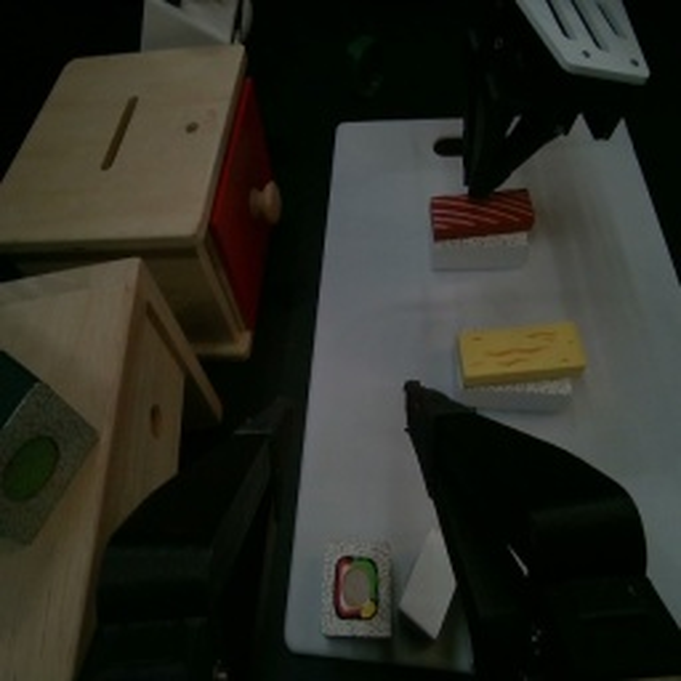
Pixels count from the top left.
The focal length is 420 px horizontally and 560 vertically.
- The spot at (317,216) vs the spot at (256,174): is the first one nearer the camera? Answer yes or no.
- No.
- Judge whether the white mat at (363,320) lies more than 70 centimetres away from the camera. Answer yes or no.
- No.
- Is the separation between the spot at (559,155) and the camera under 10 centimetres? Answer yes or no.
- No.
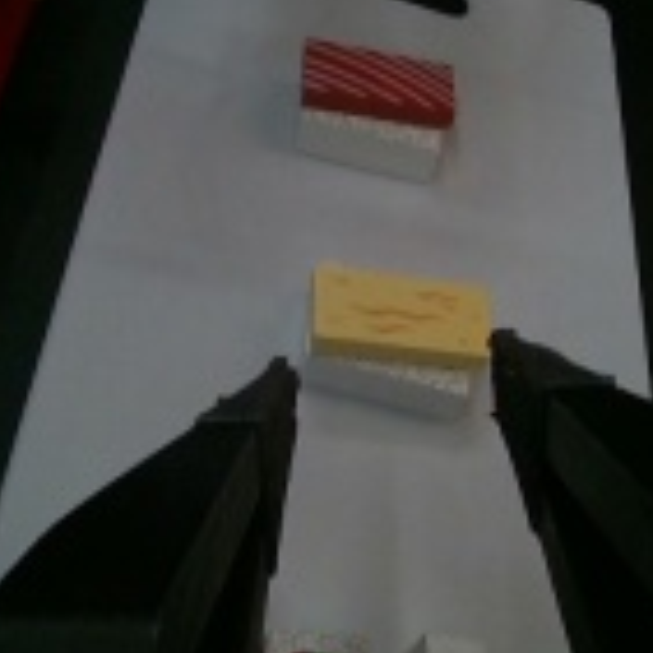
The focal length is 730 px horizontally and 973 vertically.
- Judge whether the spot at (90,437) lies more than 69 centimetres away from the camera. Answer yes or no.
- No.
- Is the separation between the red-striped salmon at (382,76) and the camera under 70 centimetres? Answer yes or no.
- Yes.
